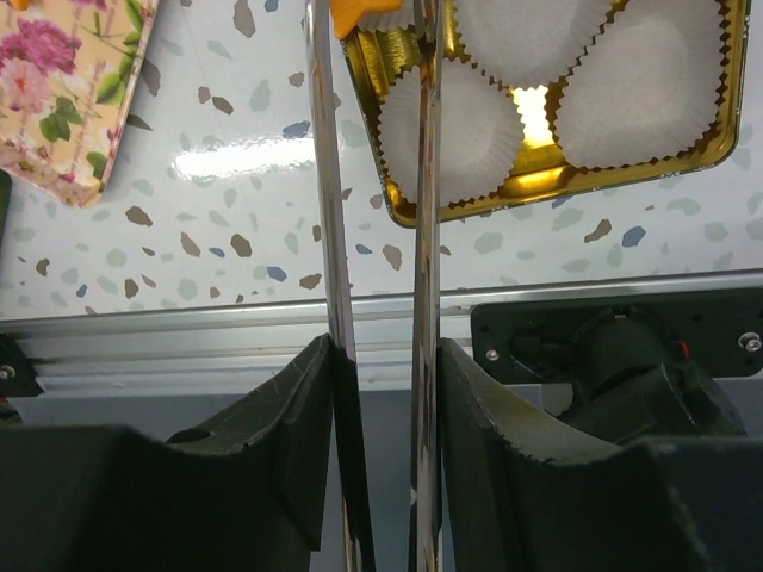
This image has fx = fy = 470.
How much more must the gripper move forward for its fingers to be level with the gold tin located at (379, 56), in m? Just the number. 0.159
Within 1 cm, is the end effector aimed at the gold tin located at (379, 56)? nope
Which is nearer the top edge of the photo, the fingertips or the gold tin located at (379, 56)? the gold tin located at (379, 56)
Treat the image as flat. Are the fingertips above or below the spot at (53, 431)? above
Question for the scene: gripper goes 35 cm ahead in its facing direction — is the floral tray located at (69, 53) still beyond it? nope
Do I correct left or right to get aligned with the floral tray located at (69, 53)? left
